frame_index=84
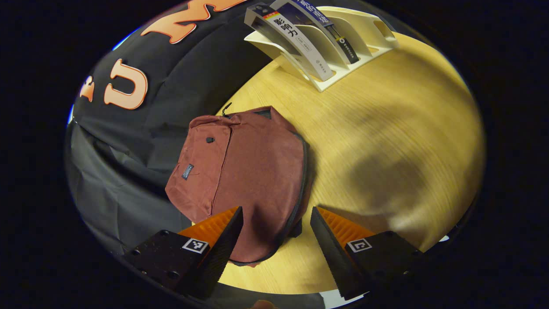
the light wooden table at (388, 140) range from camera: 14.0 centimeters
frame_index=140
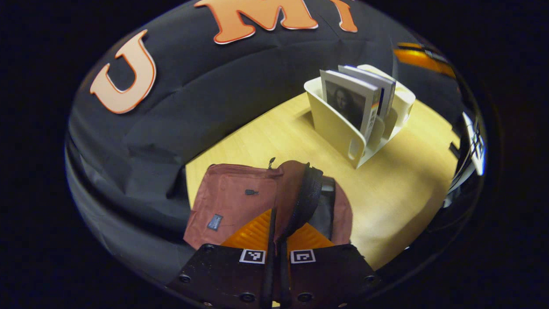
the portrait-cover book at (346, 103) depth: 27.9 centimeters
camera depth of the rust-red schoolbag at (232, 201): 31.7 centimeters
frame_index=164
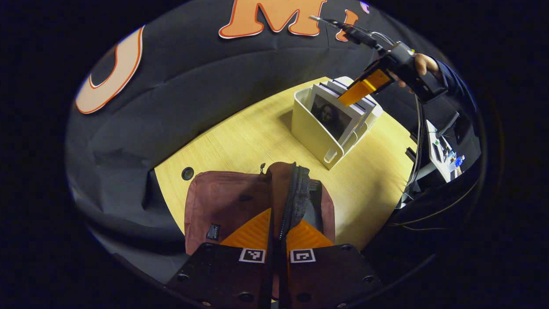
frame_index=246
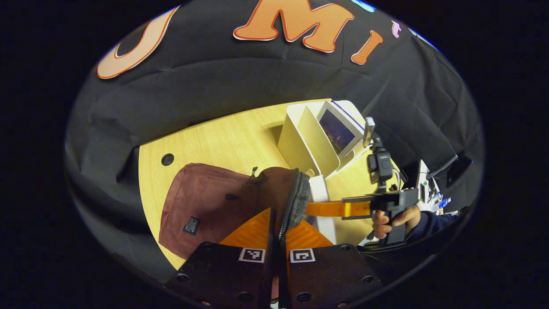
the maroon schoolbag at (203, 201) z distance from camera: 30.0 centimeters
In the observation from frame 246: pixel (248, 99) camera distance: 49.8 centimeters
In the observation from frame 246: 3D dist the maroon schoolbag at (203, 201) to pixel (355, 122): 46.4 centimeters
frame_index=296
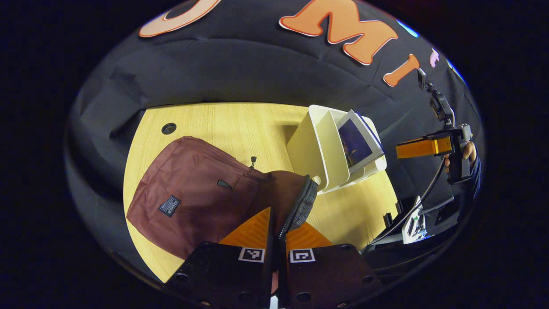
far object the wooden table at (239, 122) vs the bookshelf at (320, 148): The wooden table
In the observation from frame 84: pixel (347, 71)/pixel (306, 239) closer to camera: Pixel (306, 239)
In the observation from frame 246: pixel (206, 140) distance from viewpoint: 47.9 centimeters
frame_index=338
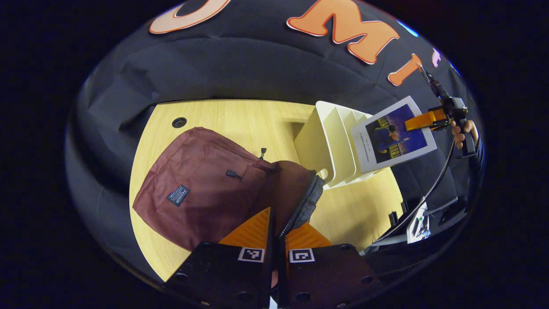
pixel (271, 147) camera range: 45.4 centimeters
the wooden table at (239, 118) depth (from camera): 48.4 centimeters
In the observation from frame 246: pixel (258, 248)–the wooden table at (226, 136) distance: 49.3 centimeters
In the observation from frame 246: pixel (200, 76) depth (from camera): 29.0 centimeters
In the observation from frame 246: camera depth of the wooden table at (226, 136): 50.8 centimeters
